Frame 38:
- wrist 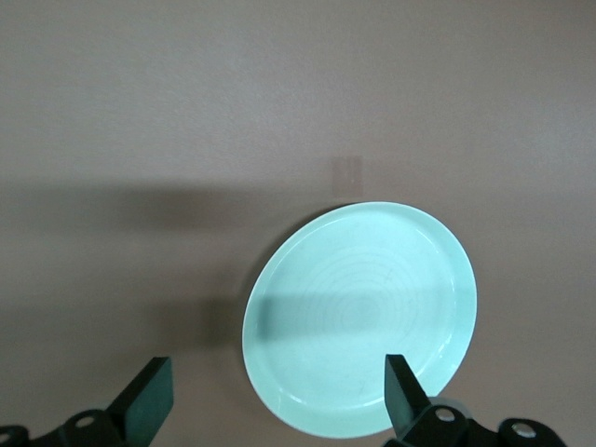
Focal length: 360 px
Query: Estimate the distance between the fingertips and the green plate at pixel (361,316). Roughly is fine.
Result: 5 inches.
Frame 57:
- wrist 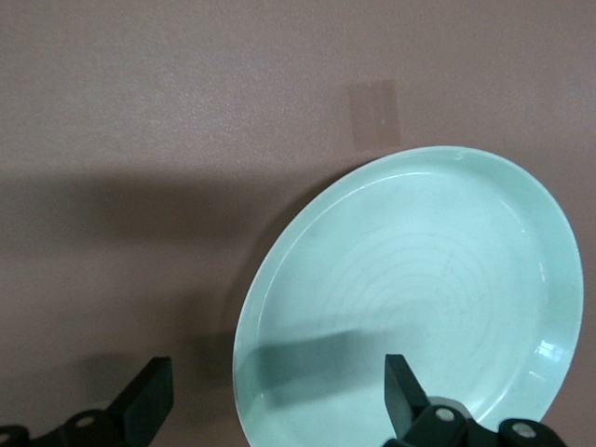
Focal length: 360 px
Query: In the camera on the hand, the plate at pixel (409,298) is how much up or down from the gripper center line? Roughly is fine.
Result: 1 inch up.
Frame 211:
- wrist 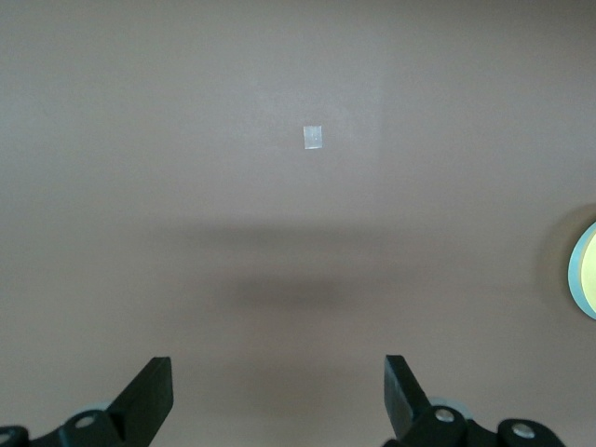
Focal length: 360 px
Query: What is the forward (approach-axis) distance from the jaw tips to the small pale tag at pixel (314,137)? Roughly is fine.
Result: 13 inches.
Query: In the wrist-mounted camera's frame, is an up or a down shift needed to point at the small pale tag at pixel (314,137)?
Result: Up.
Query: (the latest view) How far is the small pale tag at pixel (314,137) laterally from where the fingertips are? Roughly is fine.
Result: 1 inch to the right.
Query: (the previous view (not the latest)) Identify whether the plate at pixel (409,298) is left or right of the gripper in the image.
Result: Right.
